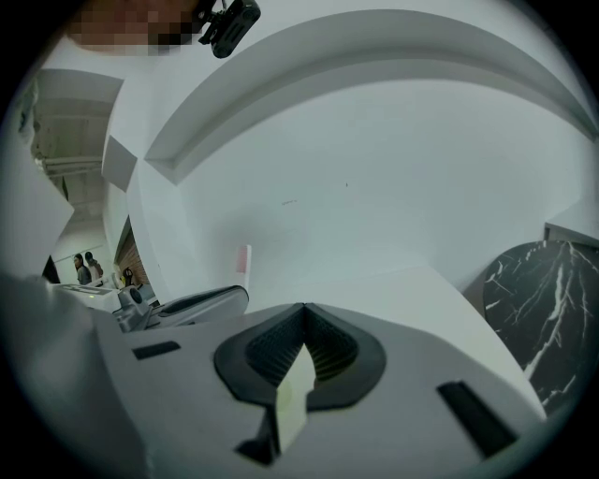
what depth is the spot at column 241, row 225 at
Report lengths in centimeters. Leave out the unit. 49.0
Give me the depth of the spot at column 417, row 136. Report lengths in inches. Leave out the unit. 10.6
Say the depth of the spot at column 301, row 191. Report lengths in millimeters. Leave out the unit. 399
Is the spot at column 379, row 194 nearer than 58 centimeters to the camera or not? Yes
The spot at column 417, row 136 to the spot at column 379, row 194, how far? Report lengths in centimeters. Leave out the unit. 20.4
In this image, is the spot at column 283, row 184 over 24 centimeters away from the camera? Yes
